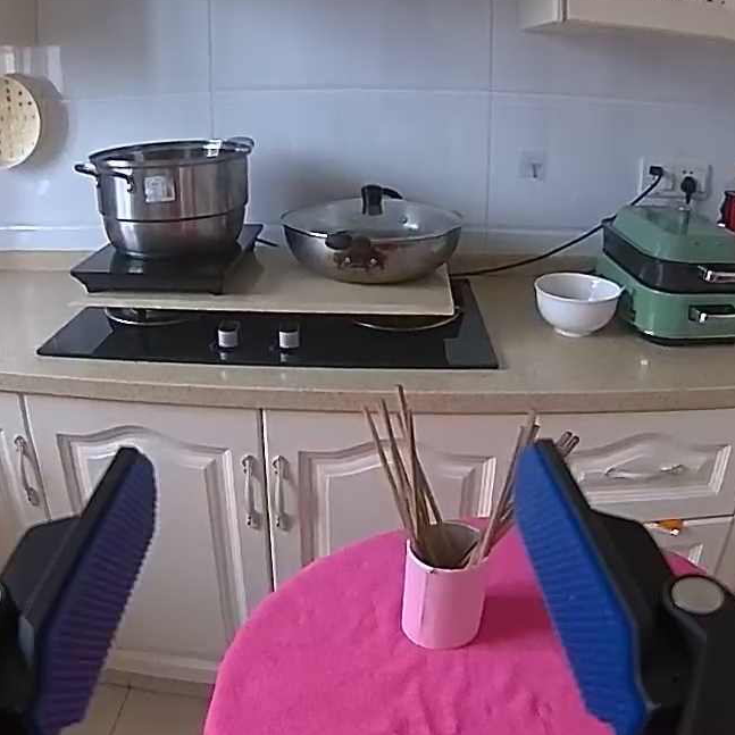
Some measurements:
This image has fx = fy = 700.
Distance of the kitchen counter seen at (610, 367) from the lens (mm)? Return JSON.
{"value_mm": 1051}
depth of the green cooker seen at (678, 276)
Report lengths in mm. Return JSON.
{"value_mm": 1064}
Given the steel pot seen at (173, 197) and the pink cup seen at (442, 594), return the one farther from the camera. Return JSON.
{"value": "steel pot"}
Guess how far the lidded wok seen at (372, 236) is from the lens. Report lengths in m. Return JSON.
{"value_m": 1.126}
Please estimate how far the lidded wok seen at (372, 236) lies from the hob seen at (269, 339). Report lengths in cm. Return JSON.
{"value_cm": 24.4}
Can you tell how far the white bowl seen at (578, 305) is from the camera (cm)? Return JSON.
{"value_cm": 111.5}
